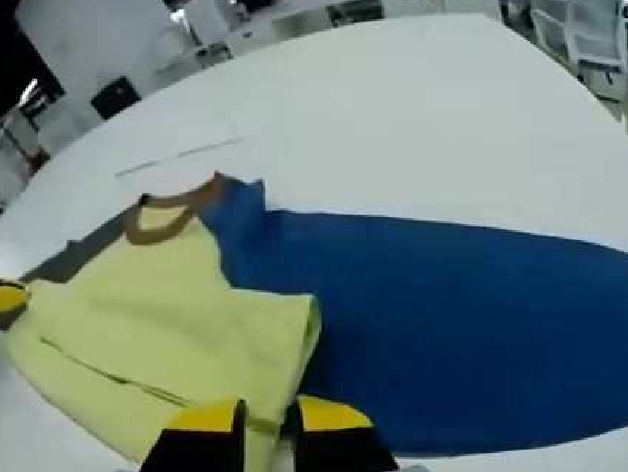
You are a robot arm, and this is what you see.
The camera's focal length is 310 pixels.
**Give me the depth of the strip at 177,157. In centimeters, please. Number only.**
38.8

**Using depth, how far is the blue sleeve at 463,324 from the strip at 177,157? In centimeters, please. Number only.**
39.1

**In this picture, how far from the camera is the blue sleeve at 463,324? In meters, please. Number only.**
0.132

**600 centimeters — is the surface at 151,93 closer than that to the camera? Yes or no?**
yes

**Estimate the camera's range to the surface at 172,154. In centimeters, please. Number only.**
40.2

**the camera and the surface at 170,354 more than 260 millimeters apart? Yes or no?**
no

